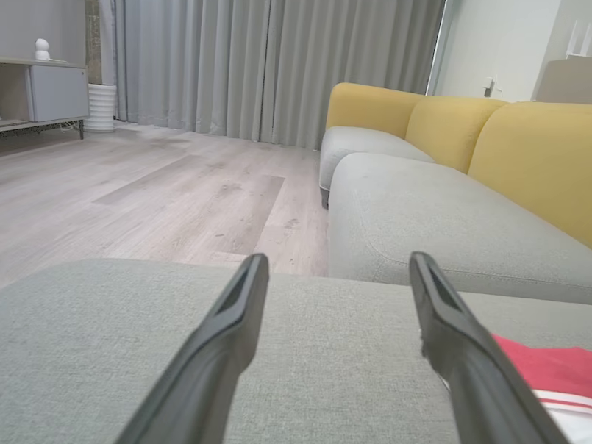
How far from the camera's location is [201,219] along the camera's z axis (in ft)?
5.06

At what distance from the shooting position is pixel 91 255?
3.799 feet

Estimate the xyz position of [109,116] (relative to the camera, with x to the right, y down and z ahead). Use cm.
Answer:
(-144.8, -82.5, 297.6)

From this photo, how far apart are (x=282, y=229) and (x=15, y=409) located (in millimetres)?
1318

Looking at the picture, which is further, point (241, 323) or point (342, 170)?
point (342, 170)

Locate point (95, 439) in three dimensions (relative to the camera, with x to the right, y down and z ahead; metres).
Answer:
(-0.115, 0.124, 0.208)

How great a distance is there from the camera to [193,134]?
350.9cm

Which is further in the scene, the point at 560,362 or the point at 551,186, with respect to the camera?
the point at 551,186

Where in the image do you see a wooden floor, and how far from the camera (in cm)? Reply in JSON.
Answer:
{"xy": [86, 198], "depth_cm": 160.8}

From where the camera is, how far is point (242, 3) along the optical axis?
10.802 ft

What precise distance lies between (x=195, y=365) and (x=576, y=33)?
2.11m

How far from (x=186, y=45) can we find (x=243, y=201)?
232.3cm

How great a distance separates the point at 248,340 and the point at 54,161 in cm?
239.5

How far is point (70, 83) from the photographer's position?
2445 mm

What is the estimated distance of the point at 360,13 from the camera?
10.641 feet

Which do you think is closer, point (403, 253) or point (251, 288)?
point (251, 288)

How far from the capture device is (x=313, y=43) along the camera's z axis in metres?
3.35

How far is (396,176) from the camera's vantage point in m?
1.07
